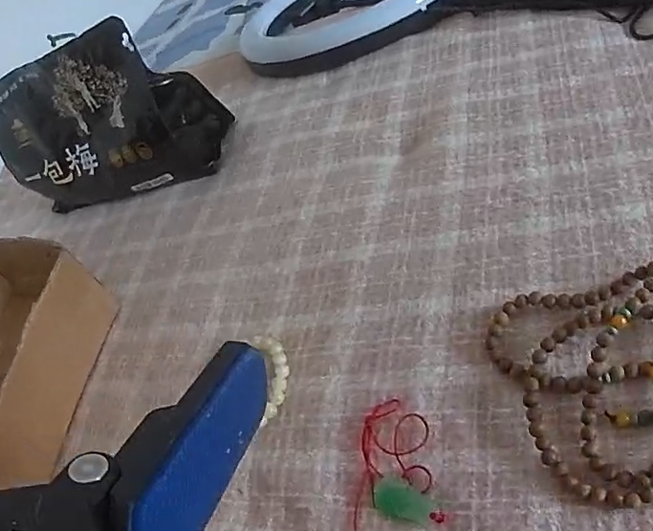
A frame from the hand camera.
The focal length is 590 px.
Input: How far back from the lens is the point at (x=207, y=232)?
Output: 16.3 inches.
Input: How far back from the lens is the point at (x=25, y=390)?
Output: 12.9 inches.
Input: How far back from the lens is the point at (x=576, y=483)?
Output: 7.8 inches.
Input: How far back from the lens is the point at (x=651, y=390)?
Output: 8.1 inches.
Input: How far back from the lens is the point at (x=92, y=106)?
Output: 17.7 inches.
